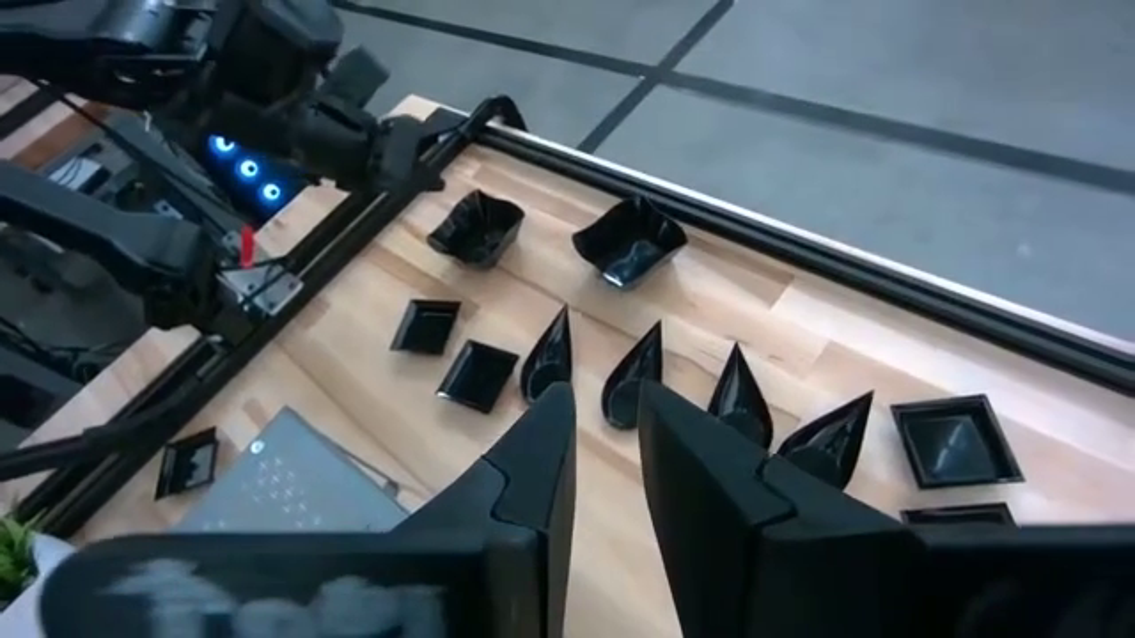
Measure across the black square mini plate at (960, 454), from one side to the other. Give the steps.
True size ≈ 5.9 cm
Edge pixels: (952, 399), (962, 484)
Apparent size = √((962 - 952)² + (484 - 399)²) = 86 px
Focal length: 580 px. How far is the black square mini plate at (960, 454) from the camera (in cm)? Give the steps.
Depth = focal length × true size / apparent size = 580 × 5.9 / 86 = 39.8 cm
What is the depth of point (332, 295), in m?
0.673
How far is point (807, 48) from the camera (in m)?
1.988
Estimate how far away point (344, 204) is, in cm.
73.2
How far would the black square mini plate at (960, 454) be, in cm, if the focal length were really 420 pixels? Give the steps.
Depth = focal length × true size / apparent size = 420 × 5.9 / 86 = 28.8 cm
